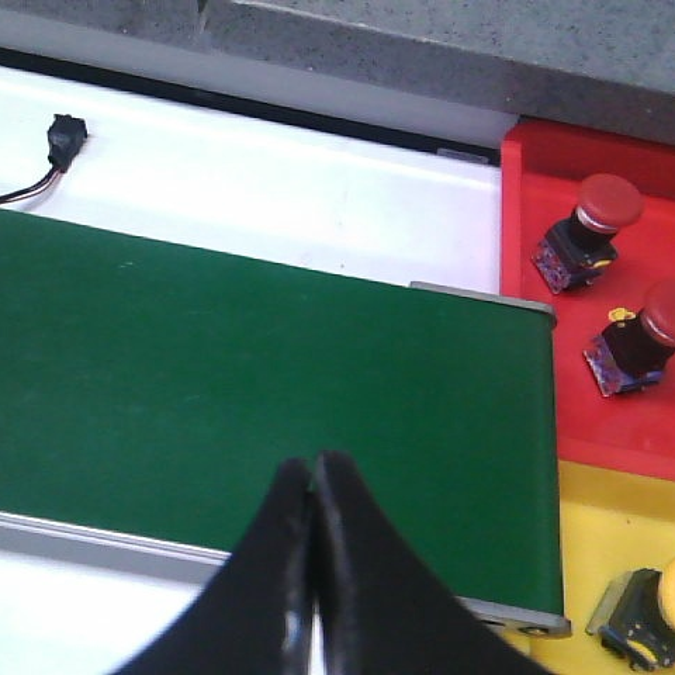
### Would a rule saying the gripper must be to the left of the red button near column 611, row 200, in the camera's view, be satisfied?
Yes.

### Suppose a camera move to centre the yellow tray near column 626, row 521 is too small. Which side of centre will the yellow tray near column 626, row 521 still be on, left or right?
Right.

